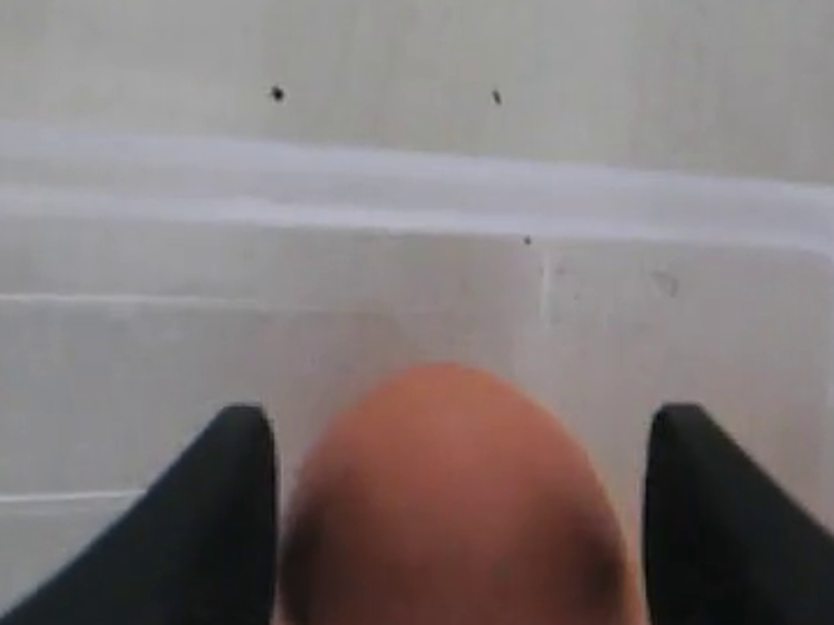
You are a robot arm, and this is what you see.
The camera is separated from the brown egg at column 461, row 593 by 11.0cm.
To face the brown egg at column 461, row 593 head-on, the hand should translate 0.1cm left and 0.4cm down.
